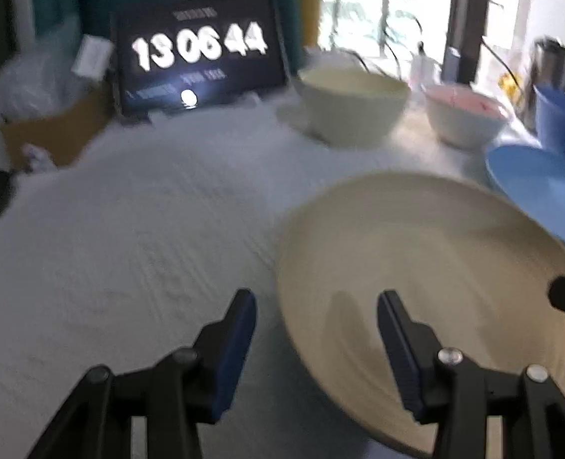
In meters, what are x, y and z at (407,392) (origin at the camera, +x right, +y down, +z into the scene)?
(0.035, 0.047, 0.074)

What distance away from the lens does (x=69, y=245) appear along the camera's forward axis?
199 millimetres

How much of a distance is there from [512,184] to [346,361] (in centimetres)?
25.5

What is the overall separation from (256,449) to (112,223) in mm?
192

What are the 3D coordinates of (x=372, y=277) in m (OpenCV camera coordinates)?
(0.052, 0.028, 0.170)

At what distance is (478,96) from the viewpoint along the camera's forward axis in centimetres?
32.0

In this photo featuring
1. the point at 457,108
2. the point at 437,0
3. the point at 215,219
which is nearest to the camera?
the point at 215,219

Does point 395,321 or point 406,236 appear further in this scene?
point 406,236

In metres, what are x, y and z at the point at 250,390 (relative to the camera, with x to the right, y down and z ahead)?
(-0.016, 0.074, 0.128)

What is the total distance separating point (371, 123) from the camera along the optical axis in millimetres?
265

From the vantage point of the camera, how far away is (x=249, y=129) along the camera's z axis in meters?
0.332

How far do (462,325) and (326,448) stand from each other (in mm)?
100

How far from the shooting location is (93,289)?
6.65 inches

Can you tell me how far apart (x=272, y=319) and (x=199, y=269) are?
2.26 inches

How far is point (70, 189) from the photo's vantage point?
25.6 cm

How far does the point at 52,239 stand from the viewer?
0.203m

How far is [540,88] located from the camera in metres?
0.278

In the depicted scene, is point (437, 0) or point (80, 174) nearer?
point (80, 174)

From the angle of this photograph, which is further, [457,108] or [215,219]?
[457,108]

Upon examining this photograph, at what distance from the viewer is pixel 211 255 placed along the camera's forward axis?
0.629ft

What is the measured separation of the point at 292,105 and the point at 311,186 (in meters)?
0.196

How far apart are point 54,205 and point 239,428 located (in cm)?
26.2

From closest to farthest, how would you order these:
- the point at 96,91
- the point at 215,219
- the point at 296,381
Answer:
the point at 296,381
the point at 215,219
the point at 96,91
